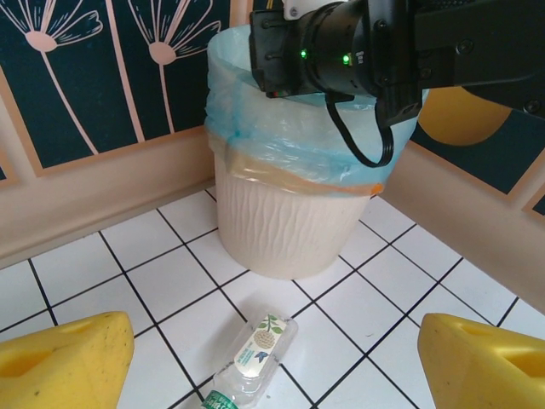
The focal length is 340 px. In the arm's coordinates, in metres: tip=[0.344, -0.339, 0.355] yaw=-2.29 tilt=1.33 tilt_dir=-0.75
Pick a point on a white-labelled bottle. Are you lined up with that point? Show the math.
White-labelled bottle: at (260, 345)
Spot straight below the gripper: below the picture
Error right in the picture ~ 0.027 m
Error up in the picture ~ 0.138 m
Picture right, in the arm's axes = (cos(yaw), sin(yaw)) = (cos(-2.29), sin(-2.29)) = (-0.659, -0.752)
Picture up, in the arm's axes = (-sin(yaw), cos(yaw)) = (0.752, -0.659)
Move = error right * picture right + error up * picture up = 0.027 * (-0.659, -0.752) + 0.138 * (0.752, -0.659) = (0.086, -0.111) m
Goal = tip + move = (0.344, -0.339) + (0.086, -0.111) = (0.430, -0.450) m
Length of the move = sqrt(0.086**2 + (-0.111)**2) = 0.140 m
Lined up (within 0.02 m)? 0.140 >= 0.02, so no
